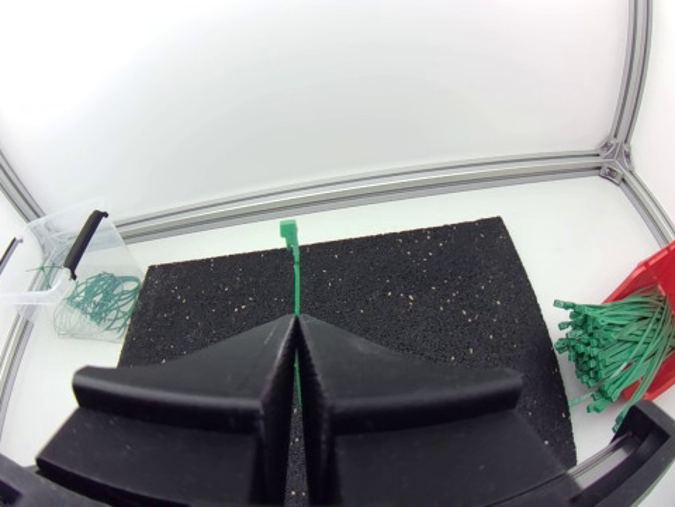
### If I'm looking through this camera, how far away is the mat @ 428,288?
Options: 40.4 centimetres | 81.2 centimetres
40.4 centimetres

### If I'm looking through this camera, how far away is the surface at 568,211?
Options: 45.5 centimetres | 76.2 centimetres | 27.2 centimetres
45.5 centimetres

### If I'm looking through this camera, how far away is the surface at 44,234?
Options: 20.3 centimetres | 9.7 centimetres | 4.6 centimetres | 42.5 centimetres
42.5 centimetres

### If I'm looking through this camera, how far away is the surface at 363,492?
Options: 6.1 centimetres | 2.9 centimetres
2.9 centimetres

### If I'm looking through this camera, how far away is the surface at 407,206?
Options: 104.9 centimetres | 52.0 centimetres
52.0 centimetres

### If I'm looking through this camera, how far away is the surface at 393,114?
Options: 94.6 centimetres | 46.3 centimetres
46.3 centimetres

